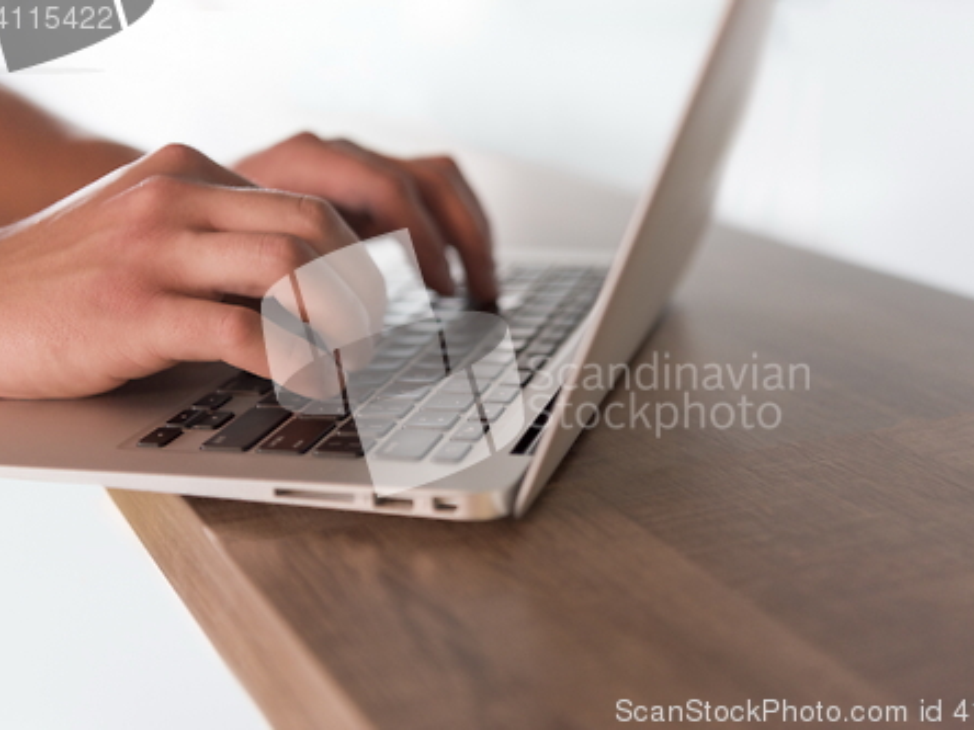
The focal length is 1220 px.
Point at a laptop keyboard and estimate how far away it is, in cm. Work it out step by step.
Position in the image: (417, 384)
Opposite edges: (141, 446), (597, 292)
Apparent size = sqrt((597 - 141)**2 + (446 - 292)**2) = 481 px
Actual size ~ 17.5 cm
Distance from the camera = focal length * actual size / apparent size = 1220 * 17.5 / 481 = 44.4 cm
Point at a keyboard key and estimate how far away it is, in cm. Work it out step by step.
Position in the image: (246, 430)
Opposite edges: (202, 448), (286, 411)
Apparent size = sqrt((286 - 202)**2 + (448 - 411)**2) = 92 px
Actual size ~ 3.1 cm
Distance from the camera = focal length * actual size / apparent size = 1220 * 3.1 / 92 = 41.1 cm
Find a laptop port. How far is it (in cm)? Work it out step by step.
Position in the image: (314, 496)
Opposite edges: (275, 492), (352, 498)
Apparent size = sqrt((352 - 275)**2 + (498 - 492)**2) = 77 px
Actual size ~ 2.4 cm
Distance from the camera = focal length * actual size / apparent size = 1220 * 2.4 / 77 = 38.0 cm
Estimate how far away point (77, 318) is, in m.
0.449
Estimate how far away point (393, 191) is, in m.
0.590
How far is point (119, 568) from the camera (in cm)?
43.8
